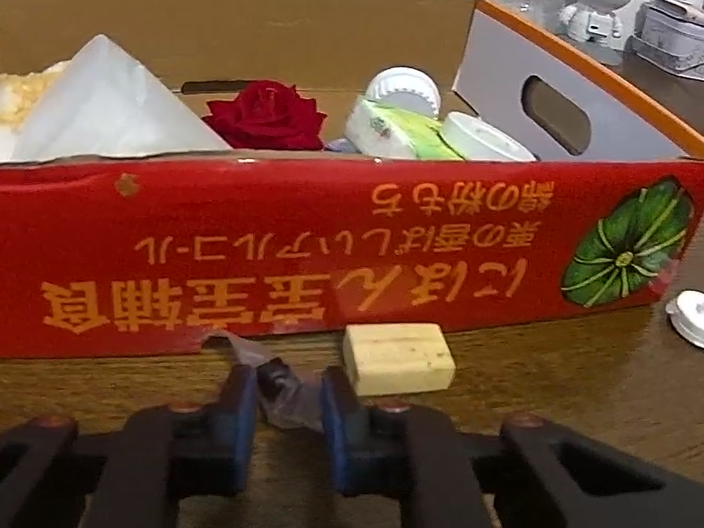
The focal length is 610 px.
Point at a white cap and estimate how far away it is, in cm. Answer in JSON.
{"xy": [402, 88], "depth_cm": 30.9}
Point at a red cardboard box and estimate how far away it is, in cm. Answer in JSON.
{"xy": [63, 257], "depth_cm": 15.8}
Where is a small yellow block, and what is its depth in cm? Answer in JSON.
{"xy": [388, 360], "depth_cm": 18.1}
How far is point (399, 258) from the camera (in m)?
0.180
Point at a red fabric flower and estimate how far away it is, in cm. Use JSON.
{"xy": [267, 114], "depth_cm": 27.5}
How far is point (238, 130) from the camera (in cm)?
27.3
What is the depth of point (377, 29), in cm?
37.1
